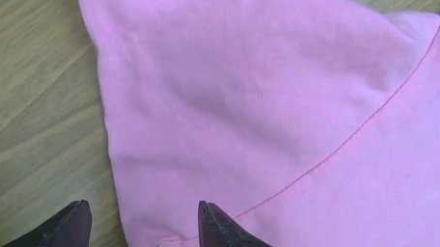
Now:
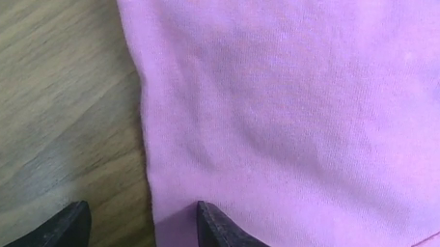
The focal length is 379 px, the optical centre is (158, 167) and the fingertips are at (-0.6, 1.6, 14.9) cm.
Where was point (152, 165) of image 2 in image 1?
[107, 115]
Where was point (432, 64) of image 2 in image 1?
[292, 28]
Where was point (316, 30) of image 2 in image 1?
[213, 10]
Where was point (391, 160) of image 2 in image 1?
[278, 102]
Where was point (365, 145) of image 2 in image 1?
[257, 91]
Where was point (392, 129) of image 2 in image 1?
[274, 78]
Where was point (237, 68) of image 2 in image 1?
[163, 39]
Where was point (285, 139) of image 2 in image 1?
[202, 91]
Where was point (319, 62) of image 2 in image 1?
[217, 32]
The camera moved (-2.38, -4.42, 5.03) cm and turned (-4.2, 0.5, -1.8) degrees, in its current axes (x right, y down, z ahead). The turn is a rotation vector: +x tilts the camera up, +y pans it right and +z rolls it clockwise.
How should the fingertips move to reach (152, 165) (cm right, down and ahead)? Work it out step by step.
Same point in image 1: (107, 115)
Lens distortion: small
Without the rotation = (107, 115) rotated by (4.2, -0.5, 1.8) degrees = (105, 85)
Parallax in y = 85 - 165 = -80 px
Pixels from centre = 85 - 167 = -82 px
Depth = (focal length · move down - pixels from centre · move ahead) / parallax = (379 · (-4.42) - (-82) · 5.03) / (-80) = (-1675.18 - (-412.46)) / (-80) = -1262.72 / (-80) = 15.8 cm
Right of the camera = (x - centre x) · depth / focal length = (152 - 158) · 15.8 / 379 = -0.3 cm
Down from the camera = (y - centre y) · depth / focal length = (165 - 167) · 15.8 / 379 = -0.1 cm
From the fingertips = (right, down, depth) - fingertips = (-0.3, -0.1, 15.8) - (-0.6, 1.6, 14.9) = (0.3, -1.7, 0.9) cm
Is that point where the fingertips would close? no
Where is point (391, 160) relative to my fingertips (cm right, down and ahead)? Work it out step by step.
Same point in image 1: (278, 102)
Lens distortion: small
Without the rotation = (278, 102) rotated by (4.2, -0.5, 1.8) degrees = (279, 77)
Parallax in x = 279 - 391 = -112 px
Pixels from centre = 279 - 158 = 121 px
Depth = (focal length · move right - pixels from centre · move ahead) / parallax = (379 · (-2.38) - 121 · 5.03) / (-112) = (-902.02 - 608.63) / (-112) = -1510.65 / (-112) = 13.5 cm
Right of the camera = (x - centre x) · depth / focal length = (391 - 158) · 13.5 / 379 = 8.3 cm
Down from the camera = (y - centre y) · depth / focal length = (160 - 167) · 13.5 / 379 = -0.2 cm
From the fingertips = (right, down, depth) - fingertips = (8.3, -0.2, 13.5) - (-0.6, 1.6, 14.9) = (8.9, -1.8, -1.4) cm
Is that point where the fingertips would close? no
